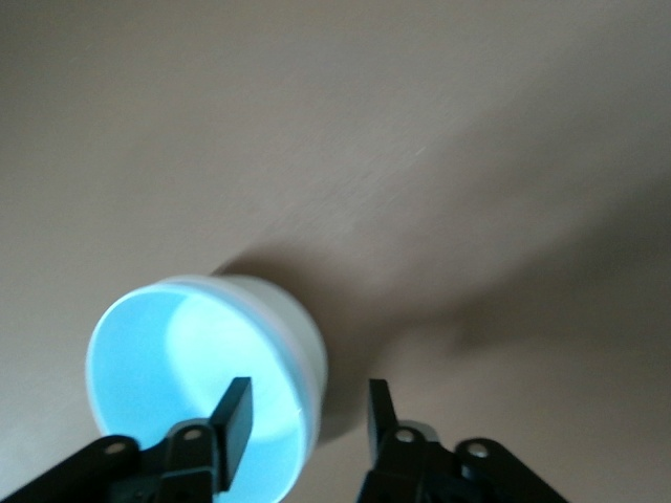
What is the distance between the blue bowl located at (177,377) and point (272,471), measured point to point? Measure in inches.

approx 3.1 in

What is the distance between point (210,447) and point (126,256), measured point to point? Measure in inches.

approx 7.1 in

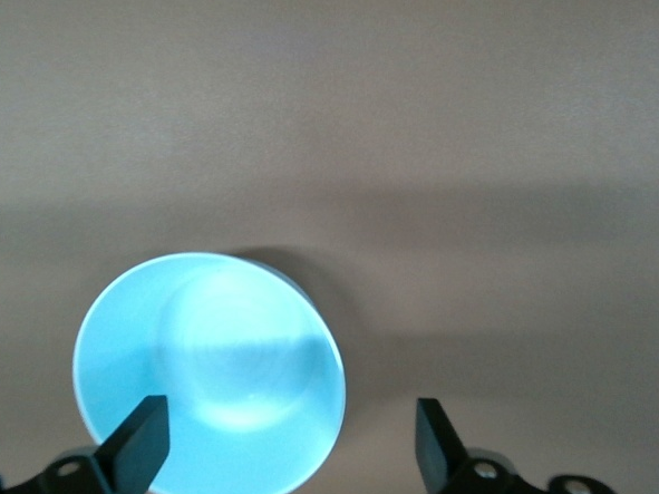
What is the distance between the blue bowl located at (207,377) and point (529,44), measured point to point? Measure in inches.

approx 8.7 in

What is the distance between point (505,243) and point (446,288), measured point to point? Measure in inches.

approx 1.4 in

